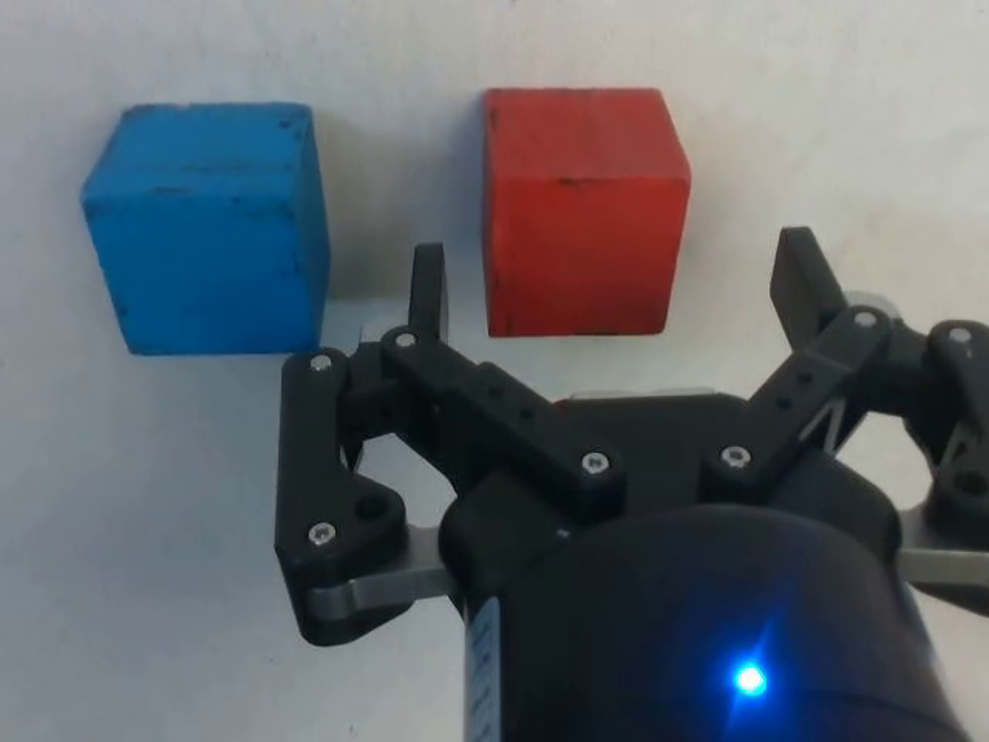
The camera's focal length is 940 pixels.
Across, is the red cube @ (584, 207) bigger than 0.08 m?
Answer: No
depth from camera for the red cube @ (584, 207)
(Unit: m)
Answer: Approx. 0.229 m
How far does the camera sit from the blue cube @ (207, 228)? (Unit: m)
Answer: Approx. 0.227 m
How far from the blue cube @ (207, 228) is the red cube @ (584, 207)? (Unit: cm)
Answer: Approx. 9.1 cm
